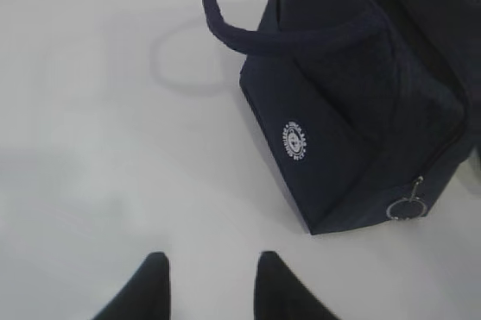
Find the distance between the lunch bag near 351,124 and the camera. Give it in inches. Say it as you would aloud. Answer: Thirteen inches.
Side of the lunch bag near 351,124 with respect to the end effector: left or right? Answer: Right.
